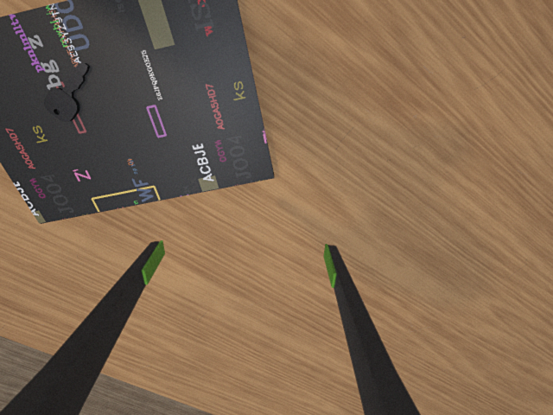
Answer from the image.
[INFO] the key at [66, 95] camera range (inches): 7
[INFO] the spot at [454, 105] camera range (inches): 8
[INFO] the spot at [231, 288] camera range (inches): 11
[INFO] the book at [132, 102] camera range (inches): 8
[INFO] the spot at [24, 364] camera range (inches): 50
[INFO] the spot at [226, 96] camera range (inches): 8
